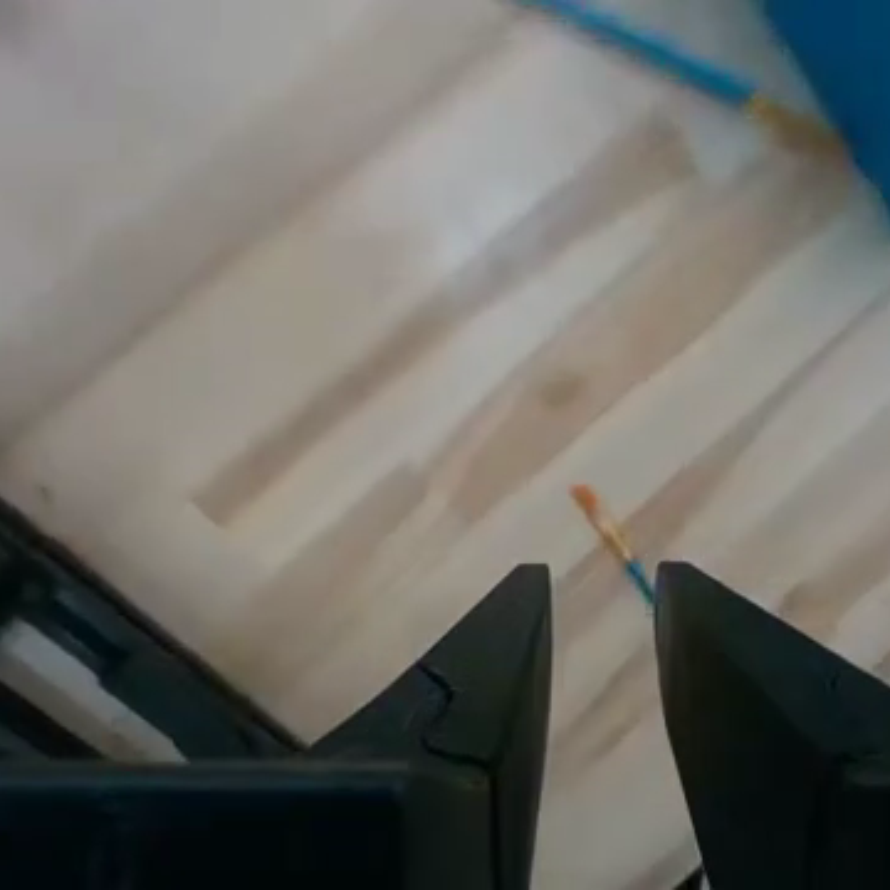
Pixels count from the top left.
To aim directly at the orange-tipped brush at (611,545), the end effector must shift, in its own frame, down.
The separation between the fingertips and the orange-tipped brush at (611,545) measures 25.5 cm.
